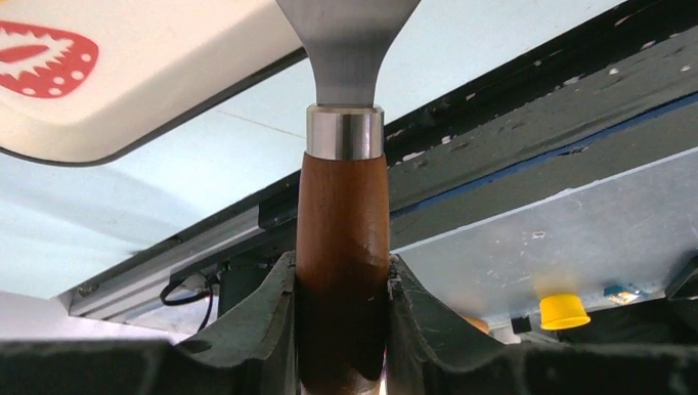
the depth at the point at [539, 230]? 400 millimeters
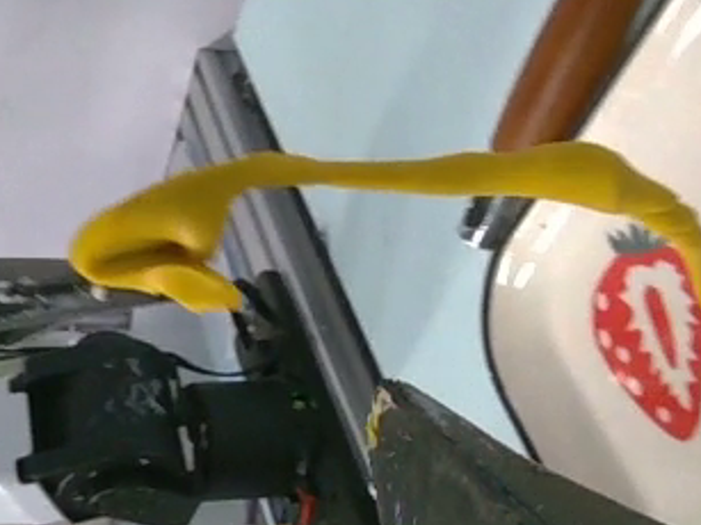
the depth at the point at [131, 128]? 743 millimeters
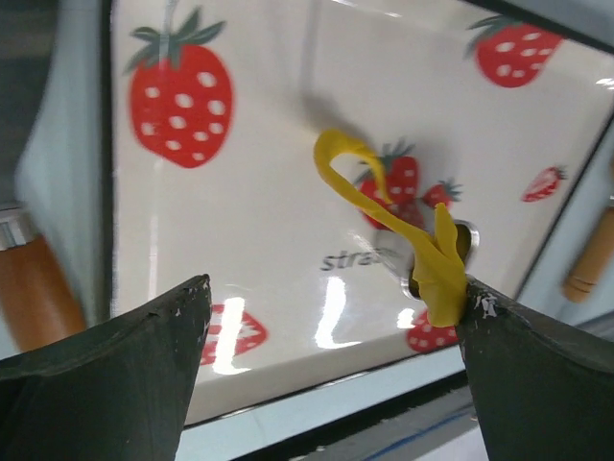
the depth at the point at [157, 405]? 107 millimeters
